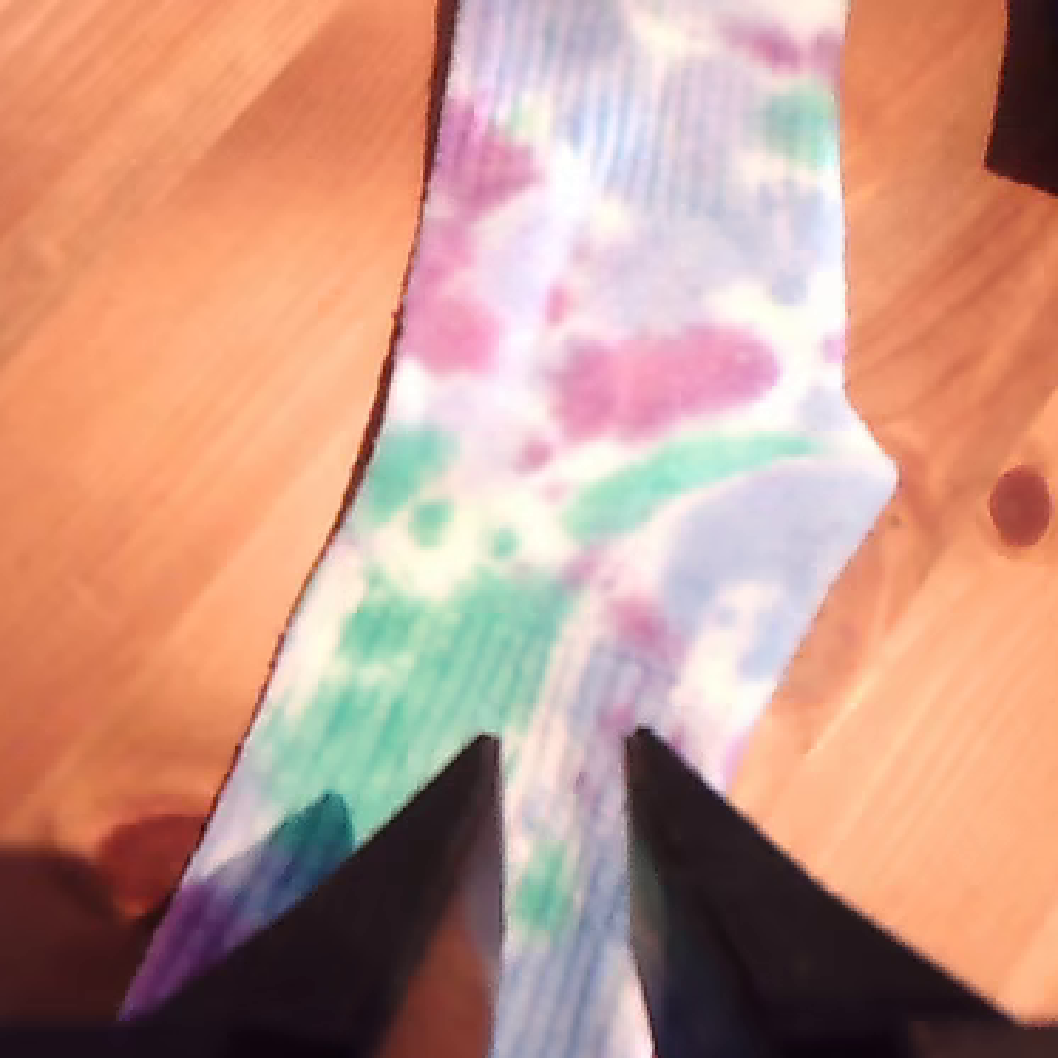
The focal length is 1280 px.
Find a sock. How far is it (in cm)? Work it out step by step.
Location: (622, 489)
Edge pixels: (390, 387), (865, 530)
Apparent span = √((865 - 390)² + (530 - 387)²) = 496 px
Real span ≈ 7.7 cm
Depth = focal length · real span / apparent span = 1280 · 7.7 / 496 = 19.9 cm
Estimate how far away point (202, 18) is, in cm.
21.7
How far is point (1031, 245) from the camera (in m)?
0.234
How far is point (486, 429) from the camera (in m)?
0.203
